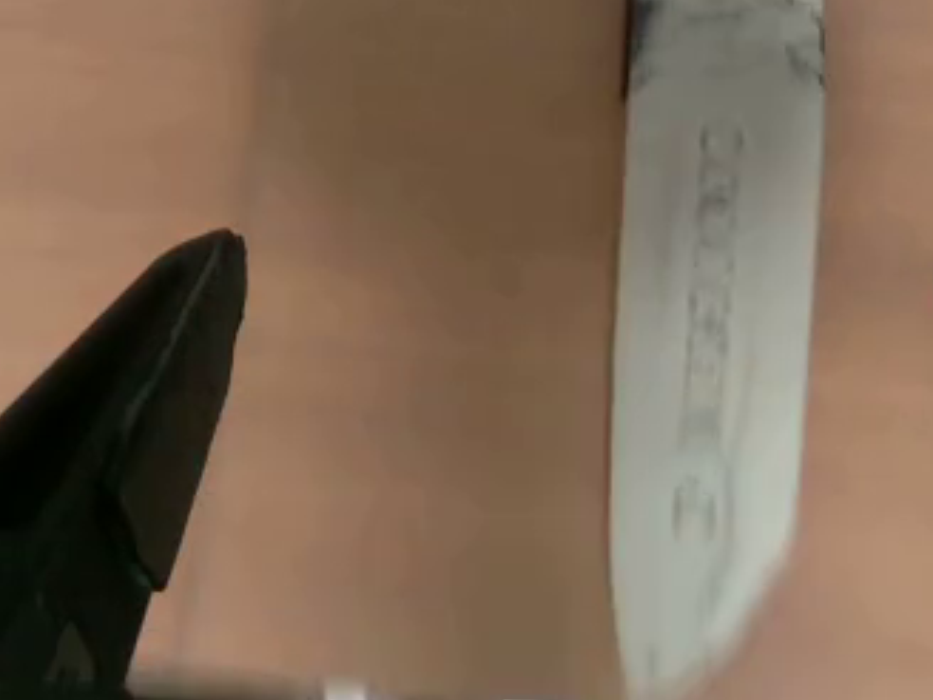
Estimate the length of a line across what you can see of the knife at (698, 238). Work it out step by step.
Real span: about 4.7 cm
Edges: (620, 234), (813, 245)
Span in the image = sqrt((813 - 620)^2 + (245 - 234)^2) = 193 px
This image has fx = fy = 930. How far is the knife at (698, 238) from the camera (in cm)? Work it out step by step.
Distance from the camera = focal length * real span / span in the image = 930 * 4.7 / 193 = 22.6 cm
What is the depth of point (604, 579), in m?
0.228
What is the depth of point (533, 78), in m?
0.241
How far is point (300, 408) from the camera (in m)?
0.229
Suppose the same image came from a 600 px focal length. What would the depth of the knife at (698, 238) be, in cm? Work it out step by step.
Distance from the camera = focal length * real span / span in the image = 600 * 4.7 / 193 = 14.6 cm
